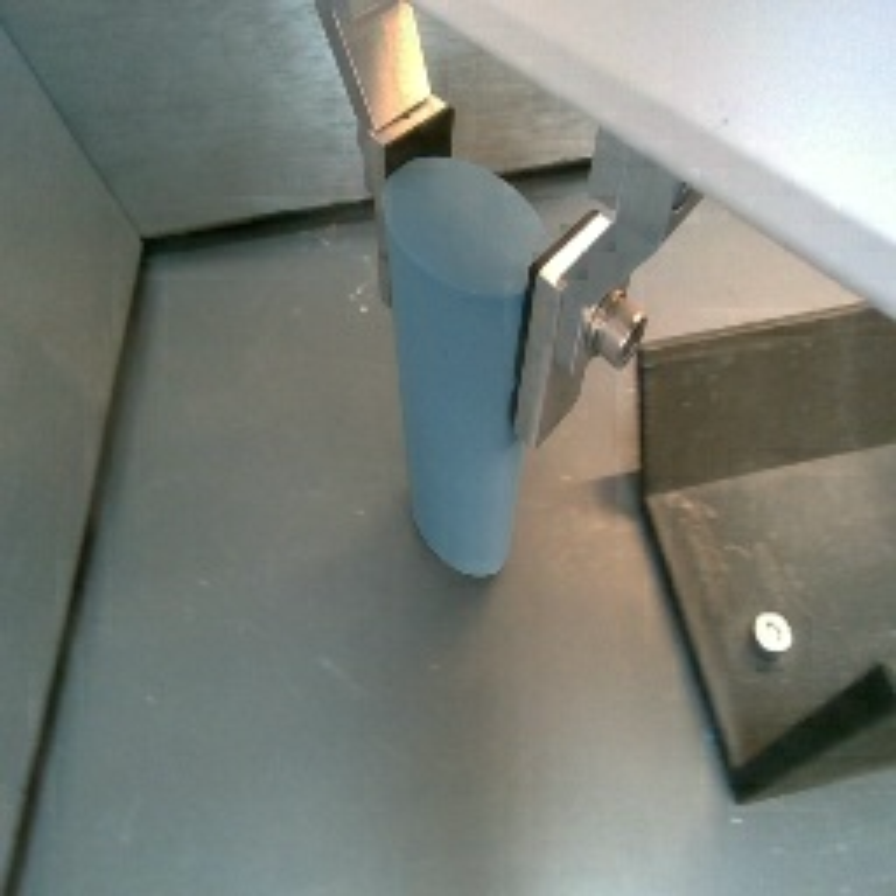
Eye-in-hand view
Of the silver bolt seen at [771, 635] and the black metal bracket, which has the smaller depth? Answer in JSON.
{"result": "silver bolt"}

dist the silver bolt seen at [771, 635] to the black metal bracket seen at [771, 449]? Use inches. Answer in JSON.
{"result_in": 2.2}

